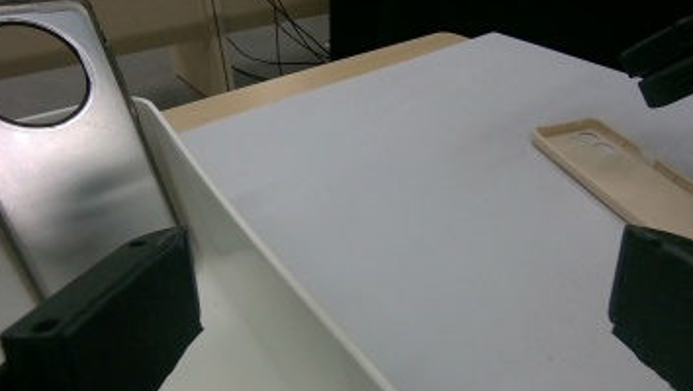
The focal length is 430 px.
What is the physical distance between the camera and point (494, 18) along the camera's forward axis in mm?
1249

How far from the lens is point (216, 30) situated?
1.650m

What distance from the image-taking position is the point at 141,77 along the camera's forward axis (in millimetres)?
2161

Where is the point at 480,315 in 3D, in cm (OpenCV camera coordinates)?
(8.1, 7.3, 25.0)

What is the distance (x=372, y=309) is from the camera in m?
0.254

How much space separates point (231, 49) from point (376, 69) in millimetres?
1896

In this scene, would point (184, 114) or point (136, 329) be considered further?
point (184, 114)

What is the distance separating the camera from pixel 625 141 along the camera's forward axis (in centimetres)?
38.5

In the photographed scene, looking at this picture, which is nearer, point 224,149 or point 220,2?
point 224,149

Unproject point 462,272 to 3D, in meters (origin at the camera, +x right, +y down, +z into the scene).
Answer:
(0.078, 0.051, 0.277)

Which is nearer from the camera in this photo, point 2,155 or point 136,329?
point 136,329

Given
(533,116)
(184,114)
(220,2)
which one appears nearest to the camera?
(533,116)

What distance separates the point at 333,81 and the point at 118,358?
525mm

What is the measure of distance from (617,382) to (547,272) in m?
0.079

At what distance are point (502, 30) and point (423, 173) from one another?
1.065m

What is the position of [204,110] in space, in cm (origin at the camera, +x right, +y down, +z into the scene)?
(-16.2, -9.7, 49.9)

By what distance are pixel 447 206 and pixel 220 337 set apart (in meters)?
0.191

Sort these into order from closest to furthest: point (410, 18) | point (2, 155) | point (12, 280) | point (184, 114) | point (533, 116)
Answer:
point (2, 155) → point (12, 280) → point (533, 116) → point (184, 114) → point (410, 18)

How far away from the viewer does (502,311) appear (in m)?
0.252

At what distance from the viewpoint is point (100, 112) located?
0.804ft

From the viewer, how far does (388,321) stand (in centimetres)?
24.7

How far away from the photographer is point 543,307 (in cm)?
25.4

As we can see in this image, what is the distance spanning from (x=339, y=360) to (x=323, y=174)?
0.780 ft
